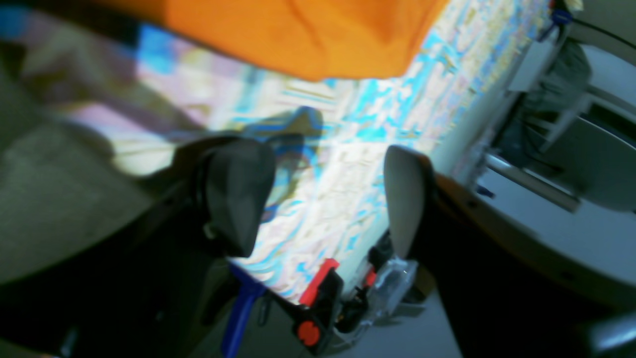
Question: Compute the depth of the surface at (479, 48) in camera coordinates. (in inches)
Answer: That's 11.9 in.

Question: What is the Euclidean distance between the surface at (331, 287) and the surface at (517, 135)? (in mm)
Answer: Estimated: 1279 mm.

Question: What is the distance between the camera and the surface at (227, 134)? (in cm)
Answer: Close to 10.7 cm.

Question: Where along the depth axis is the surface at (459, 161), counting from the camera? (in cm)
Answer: I'd estimate 70.8 cm.

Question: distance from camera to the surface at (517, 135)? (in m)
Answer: It's roughly 1.184 m from the lens.

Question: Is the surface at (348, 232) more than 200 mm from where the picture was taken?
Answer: yes

